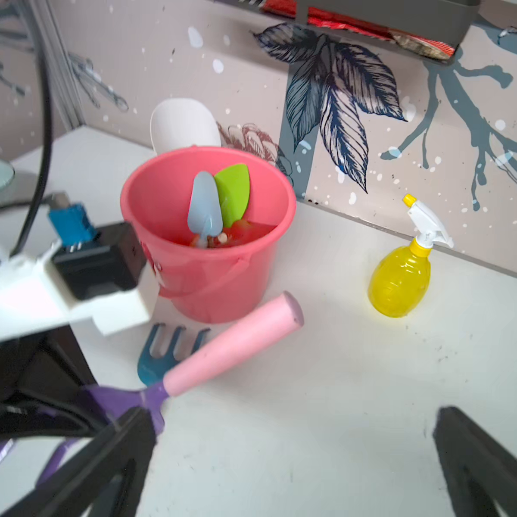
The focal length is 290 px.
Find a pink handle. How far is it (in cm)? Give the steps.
Location: (277, 318)
Edges: (223, 332), (241, 362)
Size in the image = √((241 − 223)² + (362 − 332)²) = 35 px
Actual size ≈ 2.2 cm
Distance = focal length × actual size / size in the image = 290 × 2.2 / 35 = 18.2 cm
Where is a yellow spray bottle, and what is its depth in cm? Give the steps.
Location: (401, 277)
Edges: (390, 316), (432, 212)
Size in the image = √((432 − 390)² + (316 − 212)²) = 112 px
Actual size ≈ 18.1 cm
Distance = focal length × actual size / size in the image = 290 × 18.1 / 112 = 46.9 cm
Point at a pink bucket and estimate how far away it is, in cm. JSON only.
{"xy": [214, 282], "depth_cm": 32.3}
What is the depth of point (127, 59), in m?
0.65
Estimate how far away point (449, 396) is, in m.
0.43
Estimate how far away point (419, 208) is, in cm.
40.8
